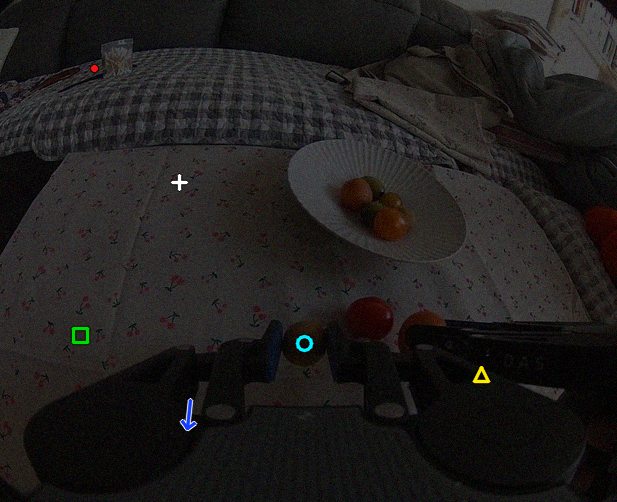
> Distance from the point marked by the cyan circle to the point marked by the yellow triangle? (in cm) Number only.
8.6
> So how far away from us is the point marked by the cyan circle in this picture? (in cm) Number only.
13.7
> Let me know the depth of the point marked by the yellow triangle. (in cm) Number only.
6.9
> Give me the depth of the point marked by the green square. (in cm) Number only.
17.3
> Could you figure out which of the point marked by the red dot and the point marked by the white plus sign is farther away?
point marked by the red dot
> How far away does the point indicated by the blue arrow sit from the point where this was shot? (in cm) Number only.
5.1
